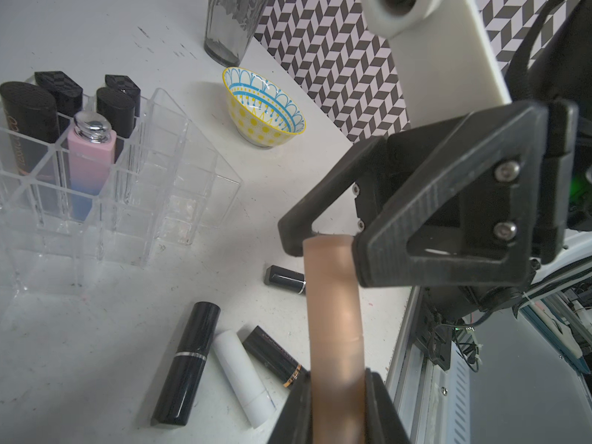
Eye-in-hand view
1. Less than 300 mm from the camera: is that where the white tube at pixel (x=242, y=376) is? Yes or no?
yes
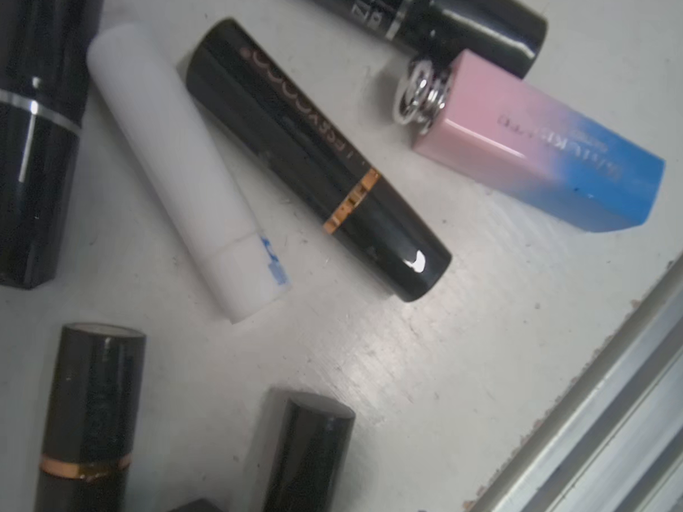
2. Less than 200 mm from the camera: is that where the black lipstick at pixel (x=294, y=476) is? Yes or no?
yes
